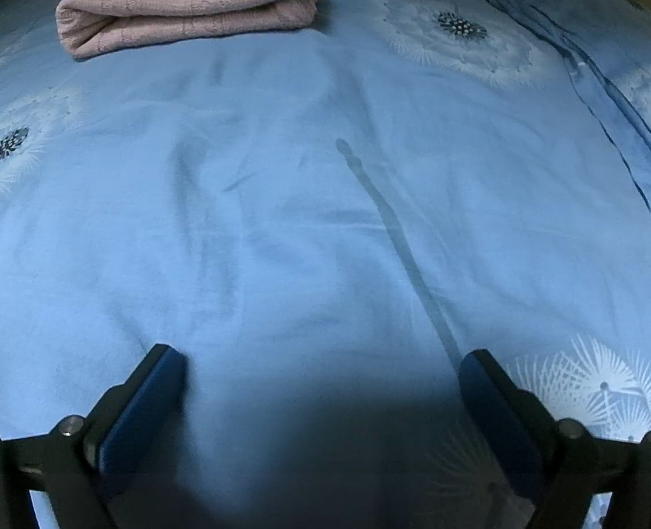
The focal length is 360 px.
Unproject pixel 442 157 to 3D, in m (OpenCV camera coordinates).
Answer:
(0.055, -0.049, 0.155)

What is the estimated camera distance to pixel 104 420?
6.7 centimetres

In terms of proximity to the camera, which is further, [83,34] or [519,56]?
[519,56]

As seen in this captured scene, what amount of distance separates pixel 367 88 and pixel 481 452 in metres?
0.183

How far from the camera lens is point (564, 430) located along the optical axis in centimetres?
6.2

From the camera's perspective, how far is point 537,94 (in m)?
0.207

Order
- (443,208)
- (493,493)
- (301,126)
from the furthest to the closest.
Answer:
(301,126), (443,208), (493,493)

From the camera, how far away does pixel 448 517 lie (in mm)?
80

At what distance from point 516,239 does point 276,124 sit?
120mm

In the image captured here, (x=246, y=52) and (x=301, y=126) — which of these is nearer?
(x=301, y=126)

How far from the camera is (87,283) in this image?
11.2 centimetres

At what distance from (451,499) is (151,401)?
0.088 metres

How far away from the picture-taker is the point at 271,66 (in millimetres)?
193

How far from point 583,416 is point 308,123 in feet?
0.564

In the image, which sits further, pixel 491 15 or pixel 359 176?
pixel 491 15

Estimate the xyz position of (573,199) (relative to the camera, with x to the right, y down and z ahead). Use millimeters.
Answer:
(129, -33, 151)

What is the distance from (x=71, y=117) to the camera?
0.537 feet

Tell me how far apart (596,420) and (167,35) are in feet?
1.105

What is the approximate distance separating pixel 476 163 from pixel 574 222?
0.188 feet

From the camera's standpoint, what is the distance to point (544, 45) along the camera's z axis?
267 millimetres

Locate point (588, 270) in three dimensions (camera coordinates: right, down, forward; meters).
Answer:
(0.115, 0.004, 0.126)

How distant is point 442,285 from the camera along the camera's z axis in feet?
0.392

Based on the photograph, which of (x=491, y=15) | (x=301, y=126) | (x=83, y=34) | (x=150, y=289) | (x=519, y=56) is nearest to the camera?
(x=150, y=289)
